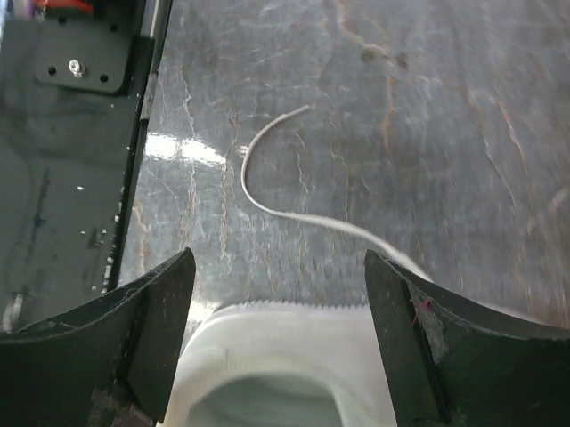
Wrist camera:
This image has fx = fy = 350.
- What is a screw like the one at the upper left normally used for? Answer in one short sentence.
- It is used to fasten parts together.
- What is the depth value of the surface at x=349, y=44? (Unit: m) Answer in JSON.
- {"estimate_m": 0.268}
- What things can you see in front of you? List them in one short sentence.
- I can see two black gripper fingers, a pale object between them, a thin whitish strand, a dark veined surface, a black frame with a screwed-on plate, and a bit of something red.
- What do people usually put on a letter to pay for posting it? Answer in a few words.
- A postage stamp
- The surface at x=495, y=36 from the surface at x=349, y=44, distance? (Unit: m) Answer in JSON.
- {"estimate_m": 0.113}
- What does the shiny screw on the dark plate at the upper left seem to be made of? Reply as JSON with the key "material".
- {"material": "metal"}
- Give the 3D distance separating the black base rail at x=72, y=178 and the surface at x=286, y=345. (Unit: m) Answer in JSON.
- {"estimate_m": 0.207}
